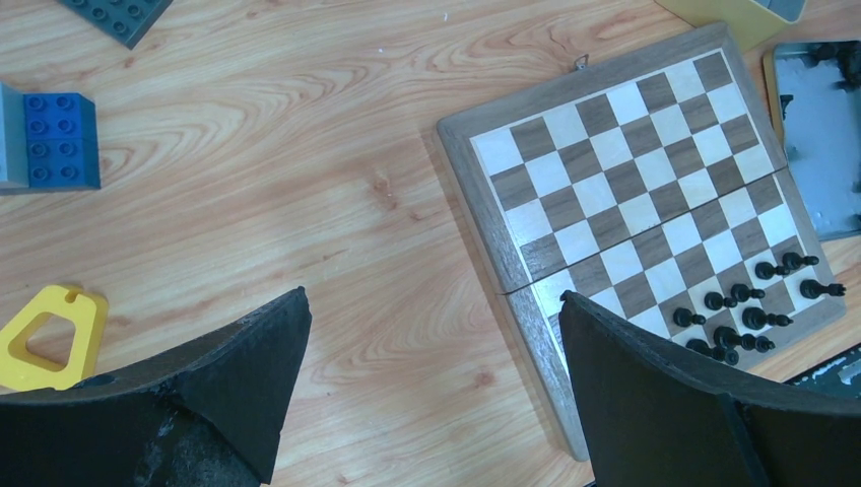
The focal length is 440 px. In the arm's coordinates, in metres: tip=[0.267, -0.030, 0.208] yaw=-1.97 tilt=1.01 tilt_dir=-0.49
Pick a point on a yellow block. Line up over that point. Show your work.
Yellow block: at (30, 372)
Where the gripper would land: (398, 297)
Error right in the picture ≈ -0.240 m
Error up in the picture ≈ -0.051 m
Picture right, in the arm's axes = (cos(yaw), sin(yaw)) = (cos(-1.97), sin(-1.97)) = (-0.389, -0.921)
Picture up, in the arm's axes = (-sin(yaw), cos(yaw)) = (0.921, -0.389)
Move = error right × picture right + error up × picture up = -0.240 × (-0.389, -0.921) + (-0.051) × (0.921, -0.389) = (0.046, 0.241) m
New position = tip + move = (0.267, -0.030) + (0.046, 0.241) = (0.313, 0.211) m
Length of the move = √(0.046² + 0.241²) = 0.245 m
Lined up already (within 0.02 m)? 0.245 ≥ 0.02, so no
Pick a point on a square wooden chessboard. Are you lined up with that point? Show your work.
Square wooden chessboard: at (628, 195)
Where the gripper would land: (398, 297)
Error right in the picture ≈ 0.186 m
Error up in the picture ≈ 0.085 m
Picture right, in the arm's axes = (cos(yaw), sin(yaw)) = (cos(-1.97), sin(-1.97)) = (-0.389, -0.921)
Picture up, in the arm's axes = (-sin(yaw), cos(yaw)) = (0.921, -0.389)
Move = error right × picture right + error up × picture up = 0.186 × (-0.389, -0.921) + 0.085 × (0.921, -0.389) = (0.006, -0.204) m
New position = tip + move = (0.267, -0.030) + (0.006, -0.204) = (0.273, -0.234) m
Length of the move = √(0.006² + (-0.204)²) = 0.204 m
Lined up (within 0.02 m)? 0.204 ≥ 0.02, so no
